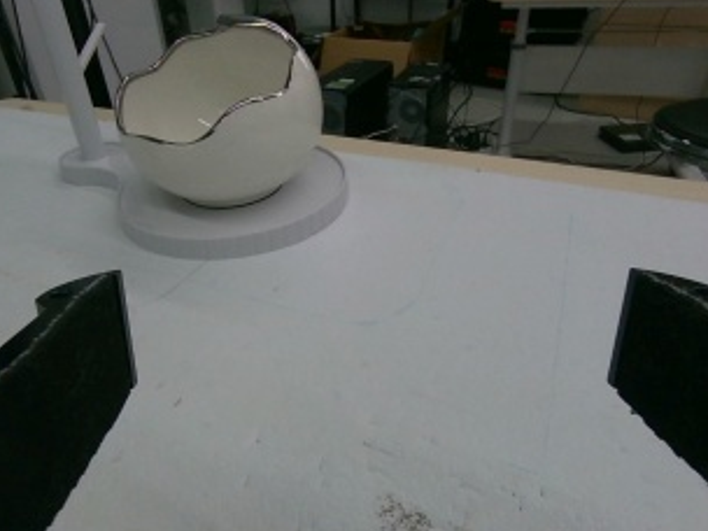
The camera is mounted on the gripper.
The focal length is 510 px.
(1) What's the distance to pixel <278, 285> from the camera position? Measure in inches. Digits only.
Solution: 11.2
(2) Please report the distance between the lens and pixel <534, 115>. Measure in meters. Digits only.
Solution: 2.334
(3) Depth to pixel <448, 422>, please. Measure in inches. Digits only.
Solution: 8.2
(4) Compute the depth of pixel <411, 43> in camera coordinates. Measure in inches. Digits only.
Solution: 92.4
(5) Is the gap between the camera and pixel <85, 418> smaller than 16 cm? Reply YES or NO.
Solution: YES.
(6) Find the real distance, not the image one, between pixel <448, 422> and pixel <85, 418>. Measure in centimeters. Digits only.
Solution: 16.5
